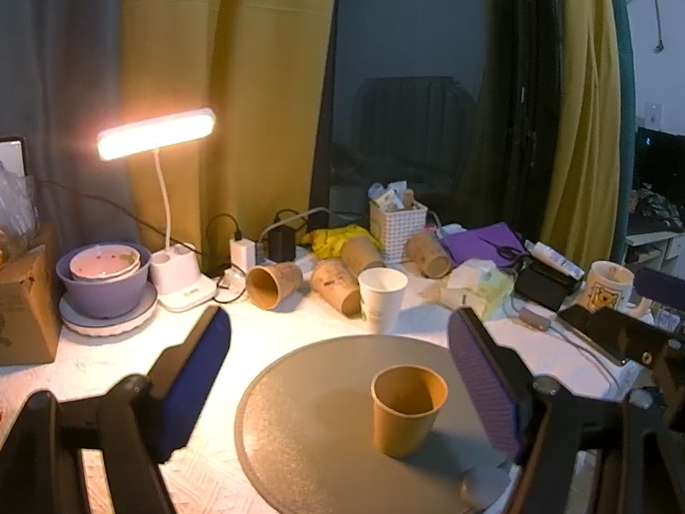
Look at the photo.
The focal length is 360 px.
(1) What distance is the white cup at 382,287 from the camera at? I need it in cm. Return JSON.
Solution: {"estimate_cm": 52.0}
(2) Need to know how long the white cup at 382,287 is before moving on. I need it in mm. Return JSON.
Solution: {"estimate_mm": 99}
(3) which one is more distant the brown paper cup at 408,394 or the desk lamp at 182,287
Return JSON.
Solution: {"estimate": "desk lamp"}
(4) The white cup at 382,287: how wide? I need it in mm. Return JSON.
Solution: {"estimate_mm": 58}
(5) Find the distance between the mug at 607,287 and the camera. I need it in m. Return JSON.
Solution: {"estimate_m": 0.470}
